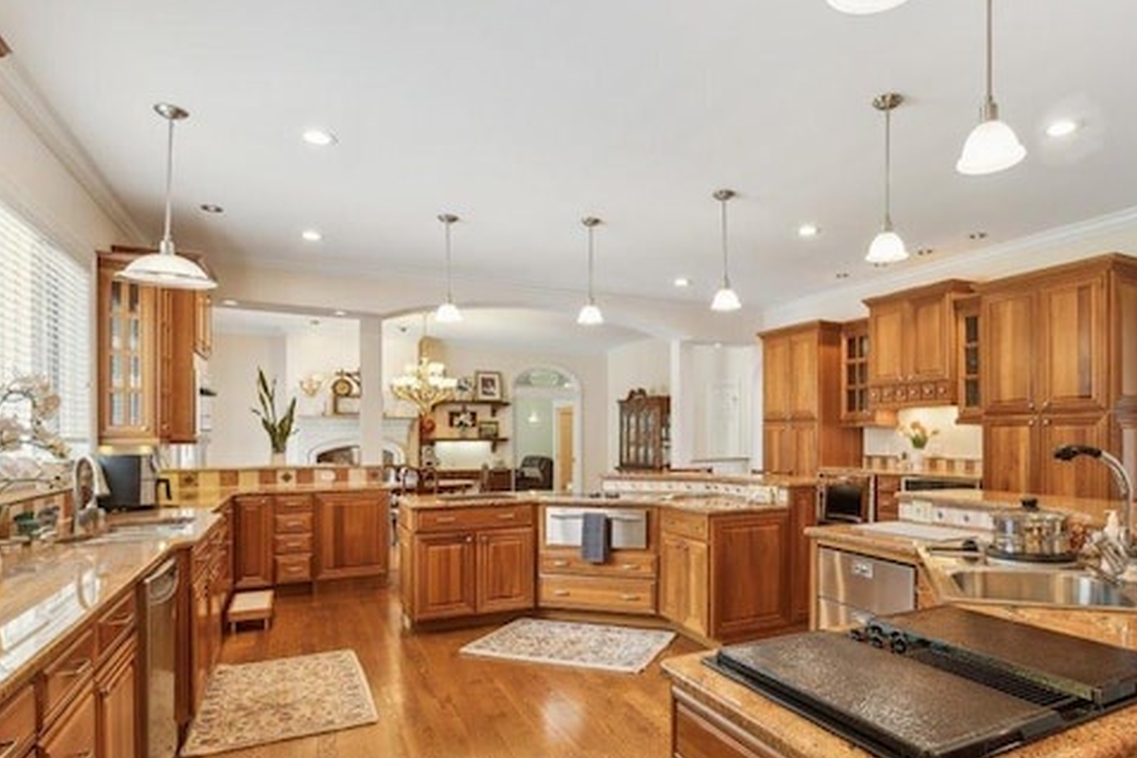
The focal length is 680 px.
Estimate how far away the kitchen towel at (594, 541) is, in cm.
471.5
